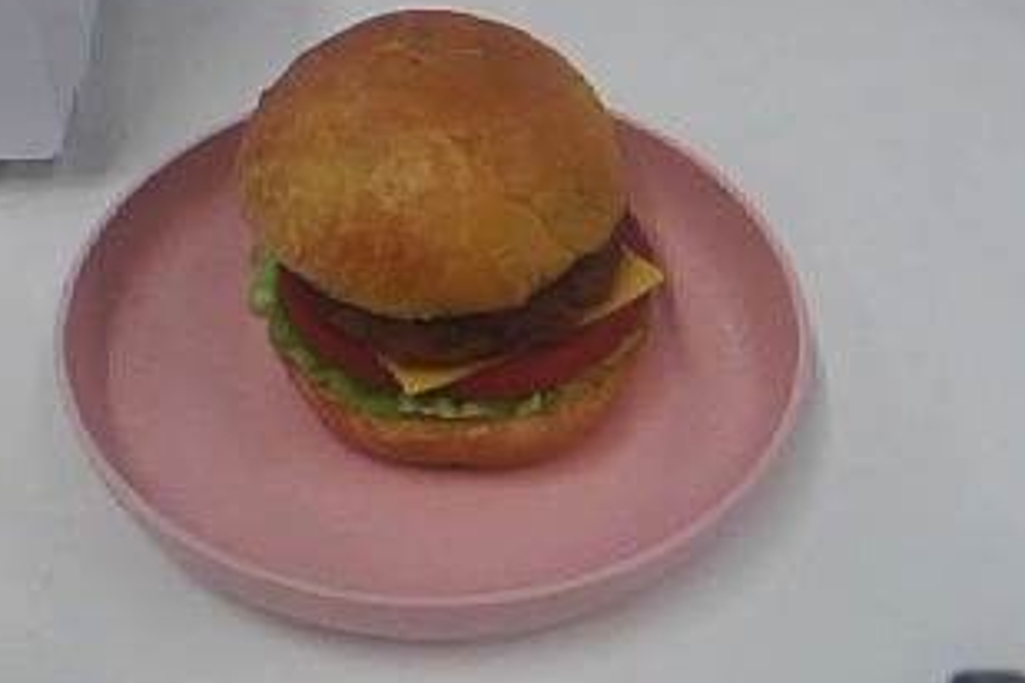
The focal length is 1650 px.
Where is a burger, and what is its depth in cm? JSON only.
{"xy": [452, 290], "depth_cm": 41.0}
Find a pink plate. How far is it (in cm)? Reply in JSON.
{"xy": [320, 532], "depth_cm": 43.6}
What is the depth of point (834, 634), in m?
0.422
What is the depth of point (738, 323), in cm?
48.1
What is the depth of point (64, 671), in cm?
41.1
